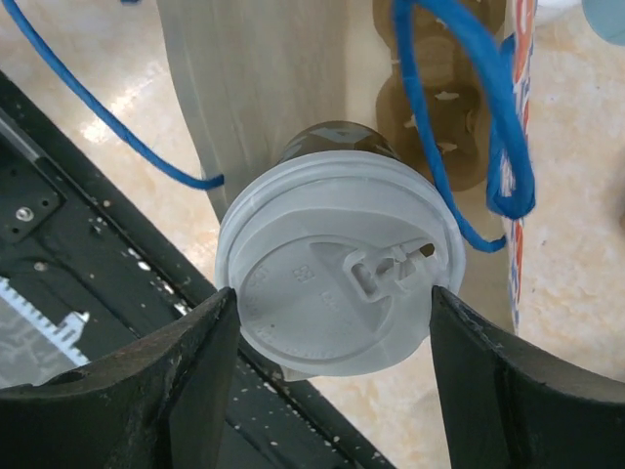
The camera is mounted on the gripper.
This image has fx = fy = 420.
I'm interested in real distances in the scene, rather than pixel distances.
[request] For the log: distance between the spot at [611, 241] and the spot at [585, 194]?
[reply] The vector from the spot at [611, 241] to the spot at [585, 194] has a length of 6.6 centimeters.
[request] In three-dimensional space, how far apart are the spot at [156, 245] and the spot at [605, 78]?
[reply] The Euclidean distance from the spot at [156, 245] to the spot at [605, 78] measures 52.1 centimeters.
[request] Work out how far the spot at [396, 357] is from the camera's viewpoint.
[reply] The spot at [396, 357] is at a depth of 15.0 centimeters.
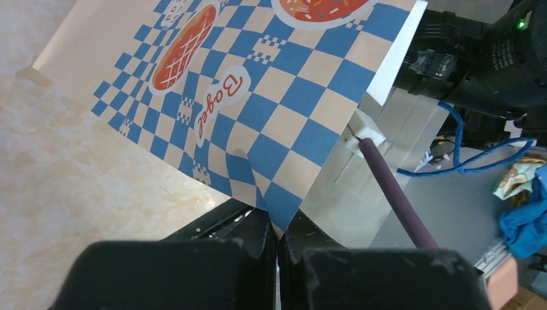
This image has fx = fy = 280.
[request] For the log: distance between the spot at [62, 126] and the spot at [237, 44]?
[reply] The vector from the spot at [62, 126] to the spot at [237, 44] has a length of 28.8 centimeters.
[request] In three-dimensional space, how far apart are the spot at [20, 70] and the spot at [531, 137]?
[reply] The Euclidean distance from the spot at [20, 70] to the spot at [531, 137] measures 46.3 centimeters.
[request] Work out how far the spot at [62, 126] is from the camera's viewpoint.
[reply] The spot at [62, 126] is at a depth of 31.0 centimeters.
